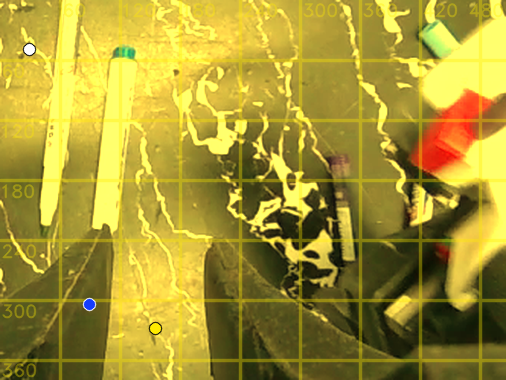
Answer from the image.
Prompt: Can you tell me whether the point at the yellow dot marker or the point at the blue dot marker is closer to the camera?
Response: point at the blue dot marker

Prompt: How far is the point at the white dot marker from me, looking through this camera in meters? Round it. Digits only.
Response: 0.28

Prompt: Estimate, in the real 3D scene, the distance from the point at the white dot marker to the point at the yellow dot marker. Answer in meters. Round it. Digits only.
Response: 0.16

